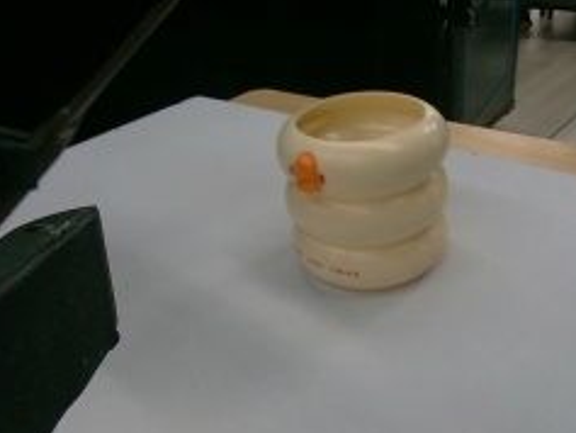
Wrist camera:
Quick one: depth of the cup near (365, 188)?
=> 28.6 cm.
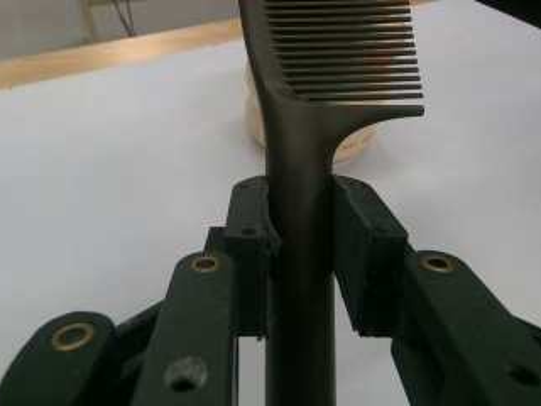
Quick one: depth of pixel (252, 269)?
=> 7.1 cm.
